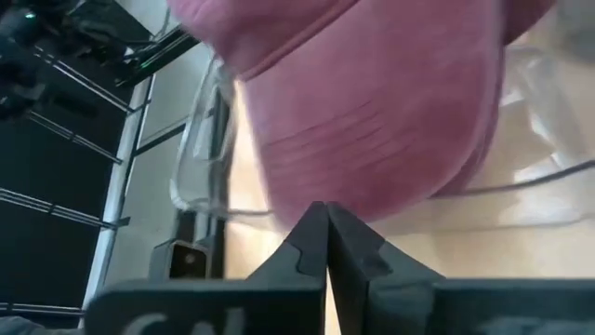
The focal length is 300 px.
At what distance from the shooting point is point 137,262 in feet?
5.155

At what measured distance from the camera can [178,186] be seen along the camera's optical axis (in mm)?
364

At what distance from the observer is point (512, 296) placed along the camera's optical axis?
1.30 inches

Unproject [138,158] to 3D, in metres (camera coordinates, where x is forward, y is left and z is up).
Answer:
(2.051, 1.066, 0.065)

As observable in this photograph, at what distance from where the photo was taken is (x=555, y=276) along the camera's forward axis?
0.169 m

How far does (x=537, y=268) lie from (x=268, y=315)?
0.206 meters

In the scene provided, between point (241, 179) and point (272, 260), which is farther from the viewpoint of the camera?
point (241, 179)

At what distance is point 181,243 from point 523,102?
297mm

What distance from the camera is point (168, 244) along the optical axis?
25.7 cm

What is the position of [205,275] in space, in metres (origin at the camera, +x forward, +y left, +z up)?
(0.274, 0.081, -0.099)

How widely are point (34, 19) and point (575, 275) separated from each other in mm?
670

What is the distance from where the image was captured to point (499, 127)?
0.222 m

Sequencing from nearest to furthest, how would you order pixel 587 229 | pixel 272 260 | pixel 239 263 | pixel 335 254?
pixel 272 260
pixel 335 254
pixel 587 229
pixel 239 263

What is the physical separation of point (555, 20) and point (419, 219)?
0.194m

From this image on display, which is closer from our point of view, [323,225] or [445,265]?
[323,225]

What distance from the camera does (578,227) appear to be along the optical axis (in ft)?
0.569

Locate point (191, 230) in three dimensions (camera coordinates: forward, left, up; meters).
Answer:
(0.285, 0.097, -0.059)

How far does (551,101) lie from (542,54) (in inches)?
1.79

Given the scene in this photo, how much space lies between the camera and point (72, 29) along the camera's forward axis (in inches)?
19.20

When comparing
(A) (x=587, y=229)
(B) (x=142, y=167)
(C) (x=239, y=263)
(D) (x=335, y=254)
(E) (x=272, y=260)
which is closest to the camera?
(E) (x=272, y=260)

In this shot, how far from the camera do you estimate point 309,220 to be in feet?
0.278

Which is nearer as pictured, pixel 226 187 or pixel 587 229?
pixel 587 229

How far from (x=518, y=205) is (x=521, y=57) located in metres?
0.125
